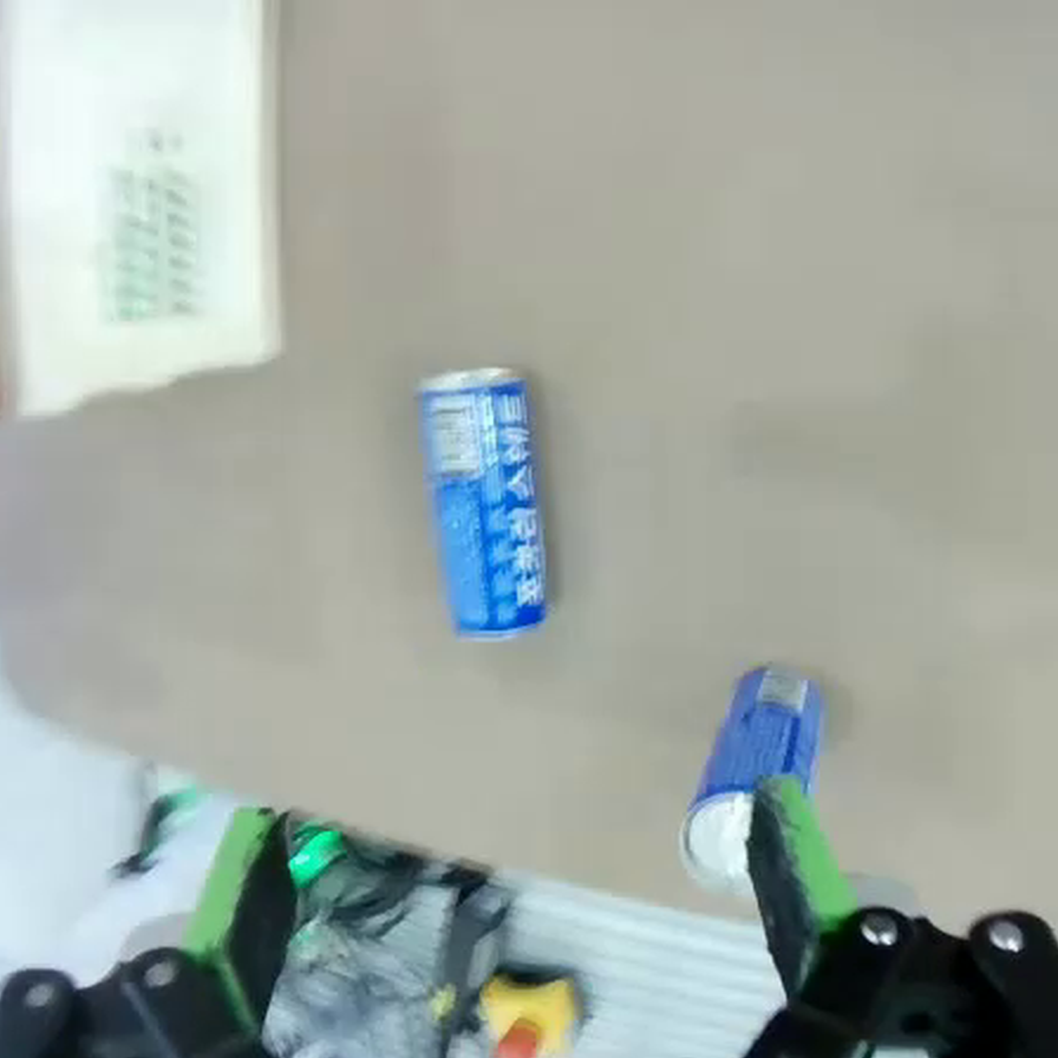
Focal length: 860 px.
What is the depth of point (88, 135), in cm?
31.3
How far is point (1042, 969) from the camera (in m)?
0.083
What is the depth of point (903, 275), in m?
0.355
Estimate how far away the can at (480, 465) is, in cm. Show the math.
Physical span ≈ 13.6 cm
Opposite edges: (470, 372), (500, 637)
Apparent span = √((500 − 470)² + (637 − 372)²) = 267 px
Distance = focal length × physical span ÷ apparent span = 860 × 13.6 ÷ 267 = 43.8 cm
